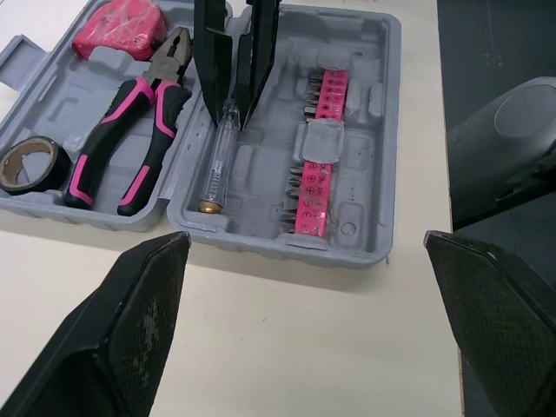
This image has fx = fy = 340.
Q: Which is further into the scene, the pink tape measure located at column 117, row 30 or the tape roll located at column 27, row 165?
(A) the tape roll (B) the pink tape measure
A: (B)
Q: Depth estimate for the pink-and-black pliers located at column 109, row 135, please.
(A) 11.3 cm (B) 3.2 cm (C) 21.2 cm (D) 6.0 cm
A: (C)
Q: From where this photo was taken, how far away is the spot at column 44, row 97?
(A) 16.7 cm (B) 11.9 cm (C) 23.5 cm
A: (C)
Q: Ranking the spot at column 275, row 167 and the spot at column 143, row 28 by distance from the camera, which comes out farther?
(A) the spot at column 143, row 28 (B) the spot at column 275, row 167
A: (A)
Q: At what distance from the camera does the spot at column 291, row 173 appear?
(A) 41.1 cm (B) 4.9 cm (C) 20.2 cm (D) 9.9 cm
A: (C)
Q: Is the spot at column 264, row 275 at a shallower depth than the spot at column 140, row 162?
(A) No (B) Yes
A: (B)
